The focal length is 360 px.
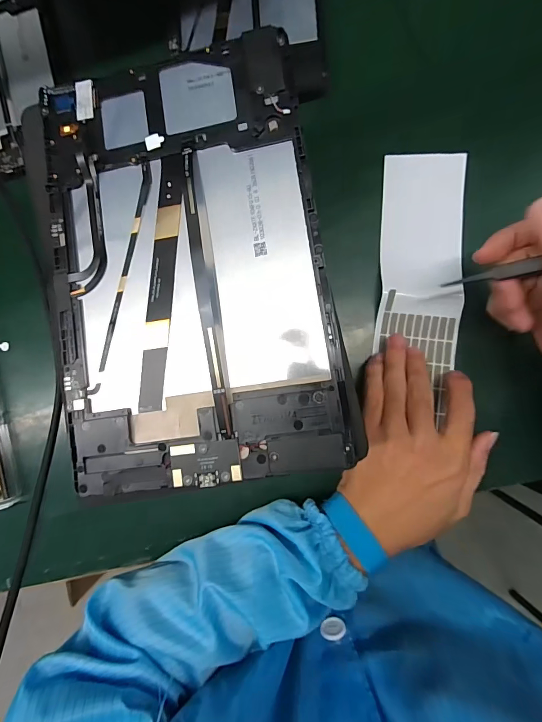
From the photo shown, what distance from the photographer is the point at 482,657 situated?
250 mm

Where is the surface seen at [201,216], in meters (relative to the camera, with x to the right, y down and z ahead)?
(-0.037, -0.076, 0.179)

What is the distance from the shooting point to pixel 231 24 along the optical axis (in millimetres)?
330

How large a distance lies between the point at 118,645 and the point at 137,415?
0.593 ft

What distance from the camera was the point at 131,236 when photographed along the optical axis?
0.193 meters

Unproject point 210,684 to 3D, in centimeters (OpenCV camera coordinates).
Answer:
(-4.3, 21.8, 25.5)

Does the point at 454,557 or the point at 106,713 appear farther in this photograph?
the point at 454,557

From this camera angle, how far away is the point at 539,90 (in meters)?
0.341

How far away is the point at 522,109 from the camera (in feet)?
1.136

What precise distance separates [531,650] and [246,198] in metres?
0.331

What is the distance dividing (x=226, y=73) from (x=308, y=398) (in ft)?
0.609

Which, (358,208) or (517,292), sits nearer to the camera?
(517,292)

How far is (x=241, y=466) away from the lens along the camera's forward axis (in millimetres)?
182

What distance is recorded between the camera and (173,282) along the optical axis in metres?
0.191

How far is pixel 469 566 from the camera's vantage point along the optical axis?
1123 mm

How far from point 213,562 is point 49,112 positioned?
32.0 cm

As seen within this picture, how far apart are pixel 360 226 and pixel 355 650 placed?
335 millimetres

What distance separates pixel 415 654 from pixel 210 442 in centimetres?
20.8

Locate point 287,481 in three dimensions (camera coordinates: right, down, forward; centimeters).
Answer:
(1.3, 11.2, 35.1)

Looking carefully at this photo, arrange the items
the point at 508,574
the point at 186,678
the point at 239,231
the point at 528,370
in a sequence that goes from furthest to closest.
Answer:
the point at 508,574 > the point at 528,370 > the point at 186,678 > the point at 239,231

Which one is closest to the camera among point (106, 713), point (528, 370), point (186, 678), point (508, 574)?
point (106, 713)

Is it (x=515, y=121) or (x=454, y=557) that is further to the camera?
(x=454, y=557)

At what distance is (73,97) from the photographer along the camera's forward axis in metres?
0.198
